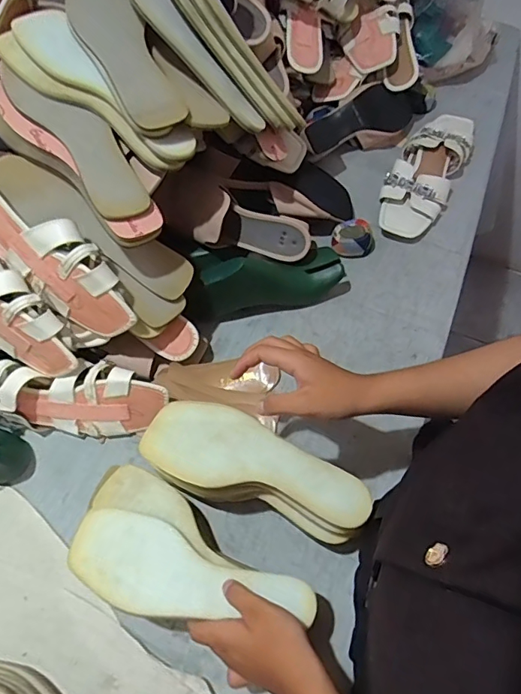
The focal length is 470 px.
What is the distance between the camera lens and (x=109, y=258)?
22.00 inches

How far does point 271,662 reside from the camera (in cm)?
40.4

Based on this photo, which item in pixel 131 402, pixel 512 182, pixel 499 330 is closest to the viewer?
pixel 131 402

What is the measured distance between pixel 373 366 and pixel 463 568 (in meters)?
0.425

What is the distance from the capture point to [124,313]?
21.62 inches

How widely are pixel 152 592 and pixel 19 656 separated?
19.0 centimetres

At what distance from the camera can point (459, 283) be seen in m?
0.682

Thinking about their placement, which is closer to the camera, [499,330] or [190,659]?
[190,659]

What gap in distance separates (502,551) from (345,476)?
25.7 centimetres

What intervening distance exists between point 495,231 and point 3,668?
145.0 centimetres

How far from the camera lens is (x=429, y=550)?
261 millimetres

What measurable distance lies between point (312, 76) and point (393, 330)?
0.427m

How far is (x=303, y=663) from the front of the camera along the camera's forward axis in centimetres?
39.7

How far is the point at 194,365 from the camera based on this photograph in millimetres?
637

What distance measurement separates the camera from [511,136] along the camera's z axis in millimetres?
1089

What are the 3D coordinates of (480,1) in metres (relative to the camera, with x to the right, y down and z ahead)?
(0.368, -0.579, 0.742)

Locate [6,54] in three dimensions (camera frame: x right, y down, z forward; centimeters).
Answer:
(-27.7, -32.3, 53.3)

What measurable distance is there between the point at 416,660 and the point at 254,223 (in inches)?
21.10

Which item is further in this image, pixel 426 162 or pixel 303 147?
pixel 426 162

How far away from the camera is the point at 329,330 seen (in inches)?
26.38

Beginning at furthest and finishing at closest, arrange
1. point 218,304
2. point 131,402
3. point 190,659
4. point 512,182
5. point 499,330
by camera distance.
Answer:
point 499,330 → point 512,182 → point 218,304 → point 131,402 → point 190,659

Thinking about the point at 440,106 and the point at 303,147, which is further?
the point at 440,106

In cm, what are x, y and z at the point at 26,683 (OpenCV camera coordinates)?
(-22.5, 32.6, 49.4)
